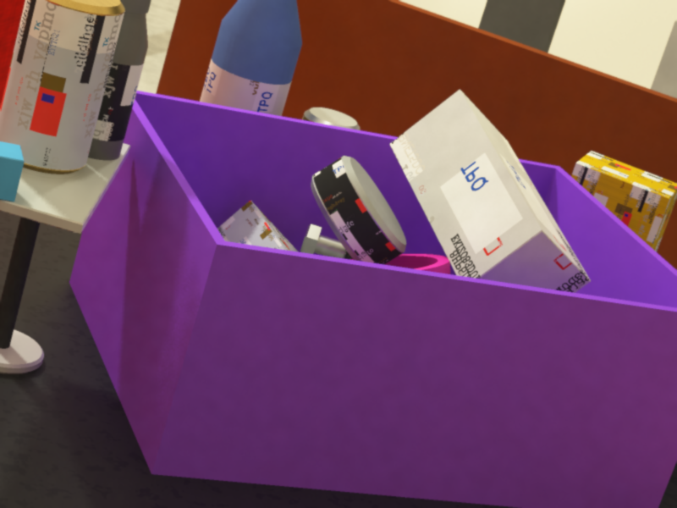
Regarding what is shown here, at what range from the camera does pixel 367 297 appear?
118.7 cm

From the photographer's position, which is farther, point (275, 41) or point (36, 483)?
point (275, 41)

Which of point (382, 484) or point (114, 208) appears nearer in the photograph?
point (382, 484)

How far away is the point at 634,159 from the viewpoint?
2.006 metres

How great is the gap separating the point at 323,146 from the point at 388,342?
0.297 metres

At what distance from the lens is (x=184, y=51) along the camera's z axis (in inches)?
83.65

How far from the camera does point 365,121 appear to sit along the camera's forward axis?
6.836ft

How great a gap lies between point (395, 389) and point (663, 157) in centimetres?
85.9

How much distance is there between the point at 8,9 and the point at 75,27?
0.675 meters

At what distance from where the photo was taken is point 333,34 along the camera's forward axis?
6.782 feet

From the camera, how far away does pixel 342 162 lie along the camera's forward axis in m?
1.314

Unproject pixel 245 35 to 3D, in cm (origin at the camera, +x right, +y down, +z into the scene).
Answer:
(-8.2, -19.4, 158.8)

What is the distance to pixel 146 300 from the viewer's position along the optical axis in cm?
125.3

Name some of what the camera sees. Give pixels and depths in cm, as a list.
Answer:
- can (358, 212): 129.1 cm

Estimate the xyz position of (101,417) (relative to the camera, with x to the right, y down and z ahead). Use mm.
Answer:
(-165, 114, 1246)

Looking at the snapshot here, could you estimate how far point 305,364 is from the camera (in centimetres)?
119.4

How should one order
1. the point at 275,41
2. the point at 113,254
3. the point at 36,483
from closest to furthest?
the point at 36,483 < the point at 113,254 < the point at 275,41

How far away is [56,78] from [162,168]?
0.109 meters
